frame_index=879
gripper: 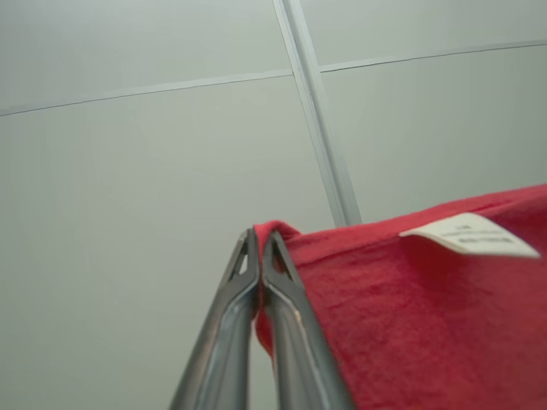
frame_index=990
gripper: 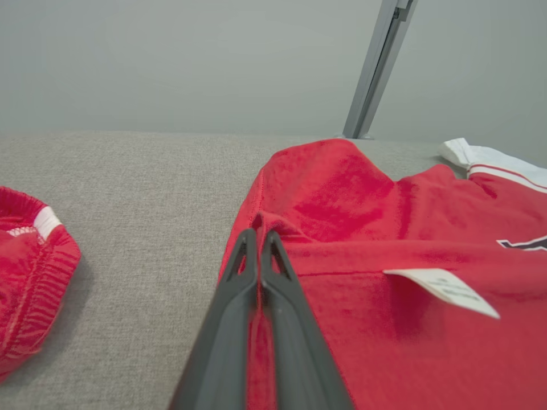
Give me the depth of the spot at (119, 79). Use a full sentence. The estimated depth of the spot at (119, 79) from the camera is 46.1 cm.
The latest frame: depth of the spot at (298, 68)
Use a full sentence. The spot at (298, 68) sits 50.3 cm from the camera.
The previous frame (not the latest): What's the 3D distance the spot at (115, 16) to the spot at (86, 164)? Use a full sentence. The spot at (86, 164) lies at a distance from the spot at (115, 16) of about 32.9 cm.
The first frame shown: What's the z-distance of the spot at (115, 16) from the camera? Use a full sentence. The spot at (115, 16) appears at a camera distance of 56.0 cm.
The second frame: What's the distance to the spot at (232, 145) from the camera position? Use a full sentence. The depth of the spot at (232, 145) is 30.2 cm.
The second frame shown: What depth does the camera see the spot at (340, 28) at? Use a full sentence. From the look of it, the spot at (340, 28) is 47.1 cm from the camera.
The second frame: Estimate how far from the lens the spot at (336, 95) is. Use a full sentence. Seen from the camera, the spot at (336, 95) lies at a depth of 55.0 cm.
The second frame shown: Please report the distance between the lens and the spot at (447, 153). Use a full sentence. The photo places the spot at (447, 153) at a depth of 29.9 cm.
